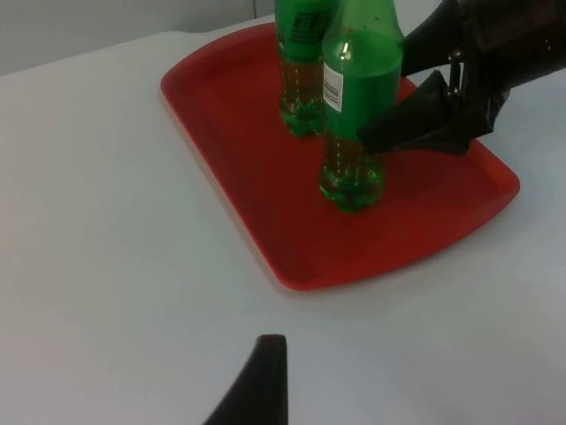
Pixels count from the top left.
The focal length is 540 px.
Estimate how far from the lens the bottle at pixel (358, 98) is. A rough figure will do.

41 cm

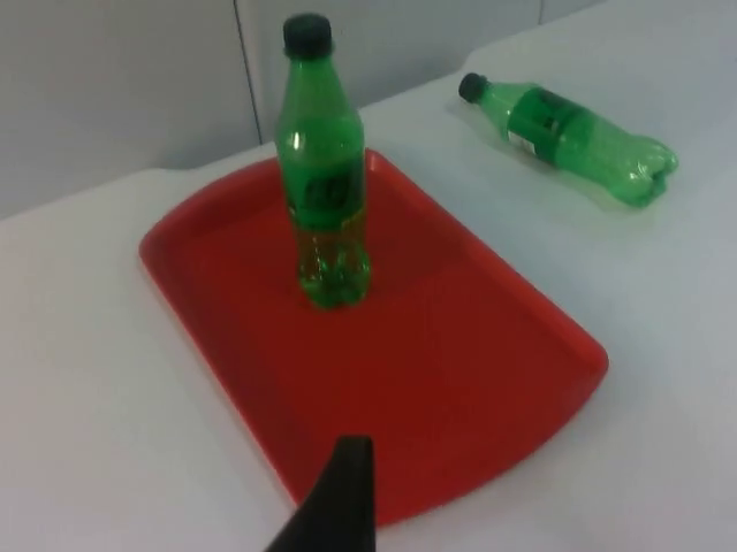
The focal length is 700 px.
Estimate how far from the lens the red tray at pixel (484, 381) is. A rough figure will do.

53 cm

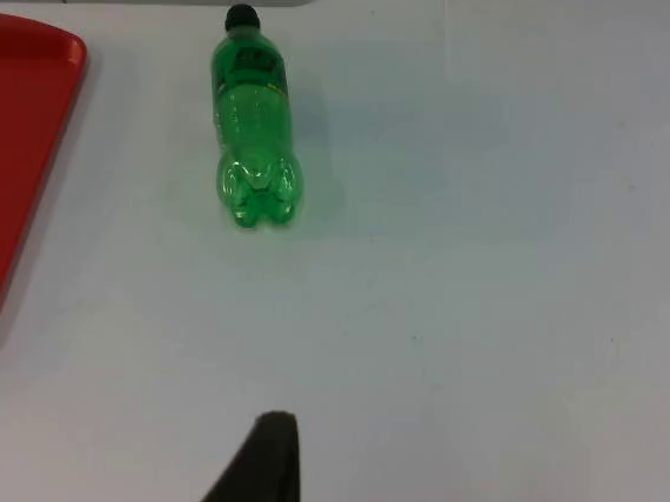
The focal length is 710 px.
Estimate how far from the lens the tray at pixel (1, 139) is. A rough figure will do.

59 cm

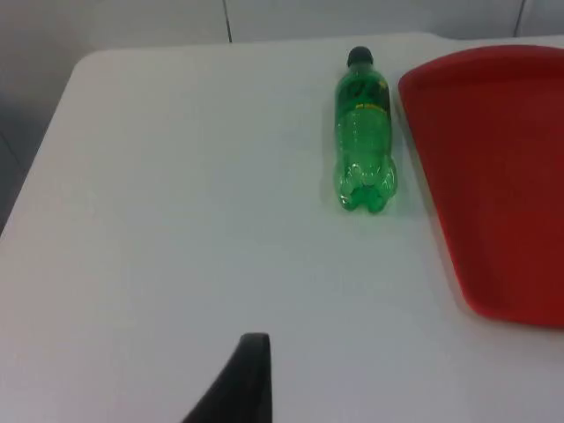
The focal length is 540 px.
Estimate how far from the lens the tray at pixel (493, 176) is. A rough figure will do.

55 cm

